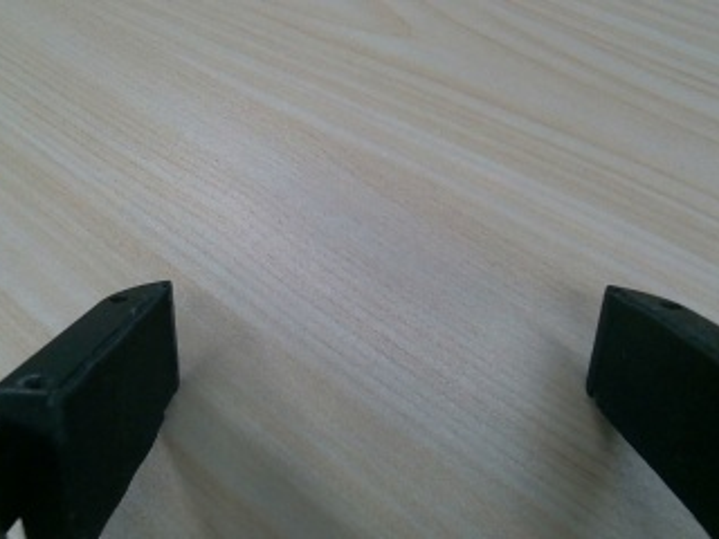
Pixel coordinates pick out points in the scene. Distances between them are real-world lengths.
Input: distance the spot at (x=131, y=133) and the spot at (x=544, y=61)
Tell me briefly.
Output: Somewhere around 124 millimetres.
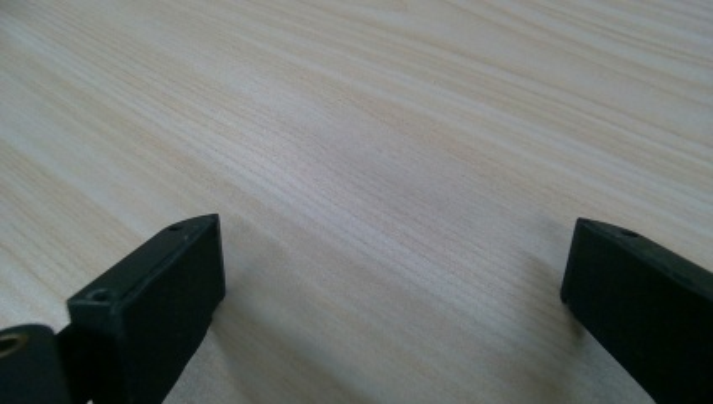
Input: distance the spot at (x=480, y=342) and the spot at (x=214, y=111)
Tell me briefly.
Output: Somewhere around 112 millimetres.
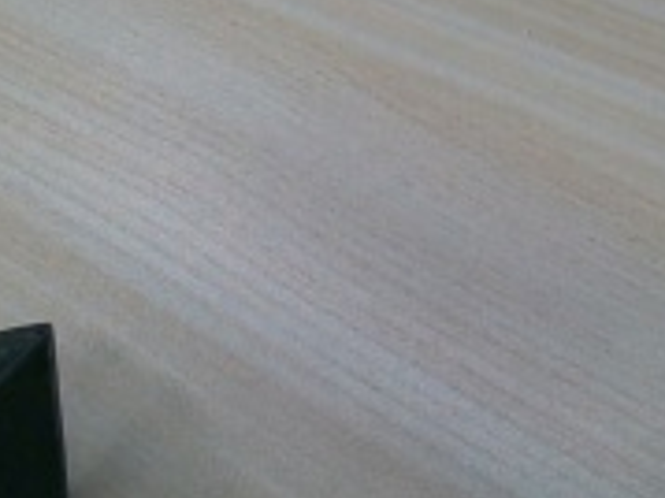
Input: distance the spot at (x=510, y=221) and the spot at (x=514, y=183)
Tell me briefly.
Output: Somewhere around 7 millimetres.
